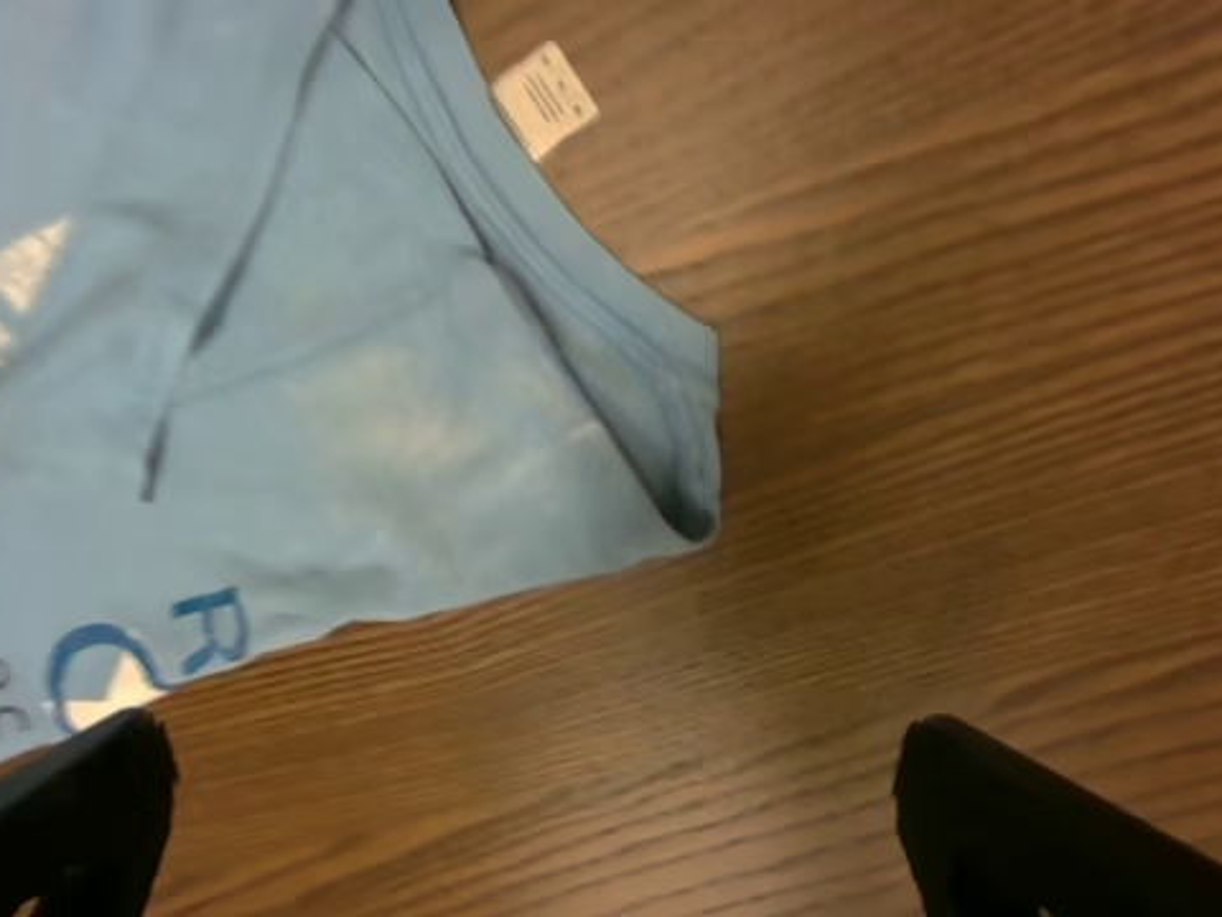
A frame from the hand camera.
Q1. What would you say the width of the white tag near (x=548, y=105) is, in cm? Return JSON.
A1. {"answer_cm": 2.4}

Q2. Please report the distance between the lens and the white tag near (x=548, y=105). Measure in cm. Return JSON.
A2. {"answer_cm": 24.4}

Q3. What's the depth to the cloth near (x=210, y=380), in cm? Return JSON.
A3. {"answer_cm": 27.9}

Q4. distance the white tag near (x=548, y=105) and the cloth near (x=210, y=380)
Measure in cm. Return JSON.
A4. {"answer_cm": 14.3}

